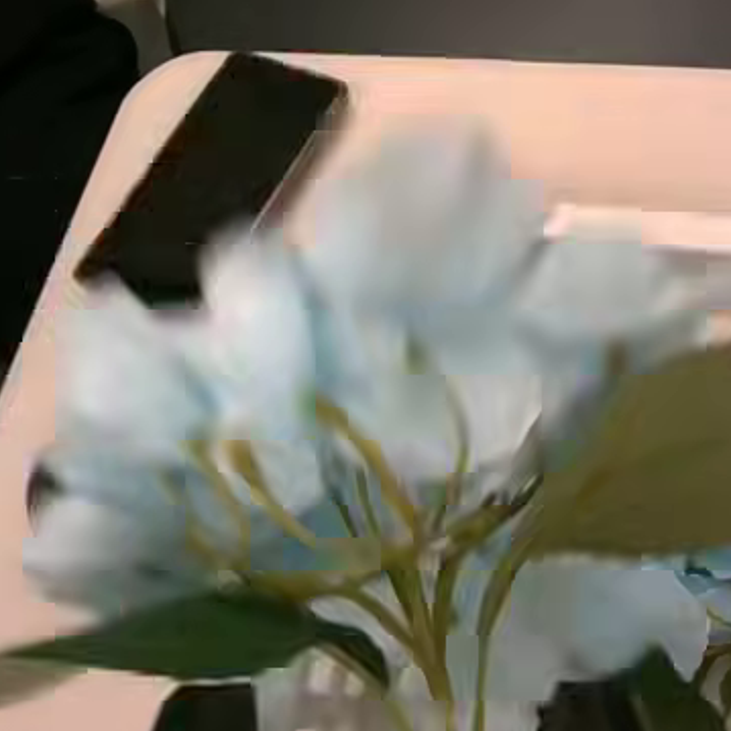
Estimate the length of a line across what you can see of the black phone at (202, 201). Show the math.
True size ≈ 15.5 cm
Edge pixels: (137, 293), (298, 70)
Size in pixels = √((298 - 137)² + (293 - 70)²) = 275 px
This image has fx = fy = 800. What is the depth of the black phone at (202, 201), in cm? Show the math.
Distance from the camera = focal length · true size / size in pixels = 800 · 15.5 / 275 = 45.1 cm
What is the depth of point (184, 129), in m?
0.446
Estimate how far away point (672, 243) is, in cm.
26.2
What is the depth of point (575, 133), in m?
0.429
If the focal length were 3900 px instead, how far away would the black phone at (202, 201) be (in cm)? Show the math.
Distance from the camera = focal length · true size / size in pixels = 3900 · 15.5 / 275 = 219.8 cm
